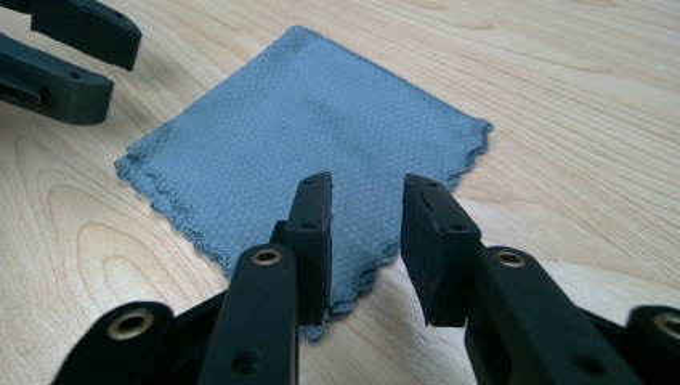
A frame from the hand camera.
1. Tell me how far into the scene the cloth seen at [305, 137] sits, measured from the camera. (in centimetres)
16.1
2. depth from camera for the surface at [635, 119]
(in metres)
0.160
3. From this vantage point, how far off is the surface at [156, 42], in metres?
0.214
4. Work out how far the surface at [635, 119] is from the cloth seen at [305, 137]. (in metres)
0.153
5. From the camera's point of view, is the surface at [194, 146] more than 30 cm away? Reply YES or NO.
NO.
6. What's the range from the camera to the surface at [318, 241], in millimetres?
73
